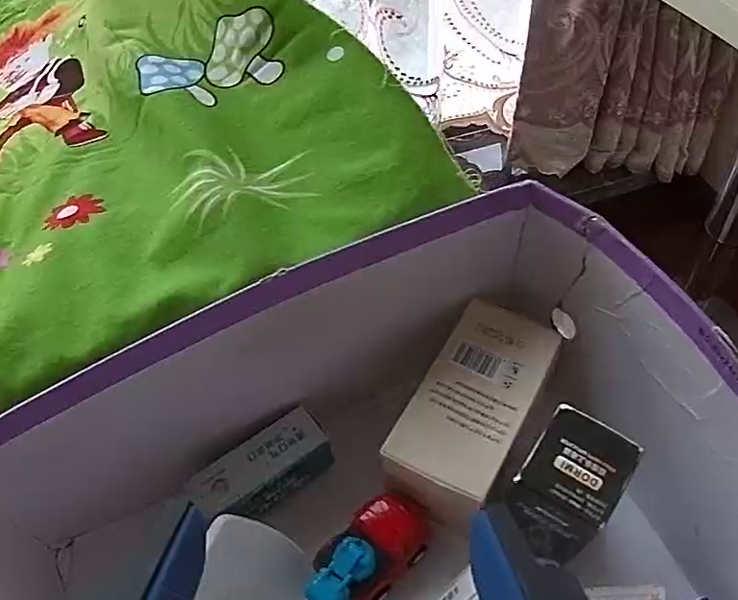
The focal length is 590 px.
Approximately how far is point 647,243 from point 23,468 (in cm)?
109.8

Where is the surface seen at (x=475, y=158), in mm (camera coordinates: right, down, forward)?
(199, -265, 1074)

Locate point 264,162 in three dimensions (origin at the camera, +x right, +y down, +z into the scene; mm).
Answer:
(-51, -69, 287)

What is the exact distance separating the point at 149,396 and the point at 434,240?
0.135 m

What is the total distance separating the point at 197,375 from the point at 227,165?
3.99 inches

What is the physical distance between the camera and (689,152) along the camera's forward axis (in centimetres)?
101.3

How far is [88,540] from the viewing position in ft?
0.881

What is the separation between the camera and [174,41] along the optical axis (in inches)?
13.78

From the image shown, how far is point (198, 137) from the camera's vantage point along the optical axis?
0.281 metres

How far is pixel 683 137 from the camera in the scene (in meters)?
0.968

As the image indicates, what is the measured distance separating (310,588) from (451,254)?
0.525ft

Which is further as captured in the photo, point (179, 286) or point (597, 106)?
point (597, 106)

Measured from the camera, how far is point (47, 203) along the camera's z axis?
28.9cm

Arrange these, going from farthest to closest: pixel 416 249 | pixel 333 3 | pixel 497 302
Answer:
1. pixel 333 3
2. pixel 497 302
3. pixel 416 249

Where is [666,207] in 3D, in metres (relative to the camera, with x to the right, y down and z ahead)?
(0.601, -0.197, 1.082)

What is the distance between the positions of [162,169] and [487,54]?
78.5 centimetres

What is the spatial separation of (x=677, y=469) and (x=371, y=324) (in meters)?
0.158

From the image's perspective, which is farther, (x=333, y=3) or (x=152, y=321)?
(x=333, y=3)

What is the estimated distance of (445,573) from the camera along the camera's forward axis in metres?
0.254

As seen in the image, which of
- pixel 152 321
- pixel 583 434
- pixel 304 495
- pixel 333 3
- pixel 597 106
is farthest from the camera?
pixel 597 106

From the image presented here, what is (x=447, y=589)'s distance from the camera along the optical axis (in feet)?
0.820

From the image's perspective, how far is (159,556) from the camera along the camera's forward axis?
0.088 metres

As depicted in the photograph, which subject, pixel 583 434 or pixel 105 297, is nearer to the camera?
pixel 583 434
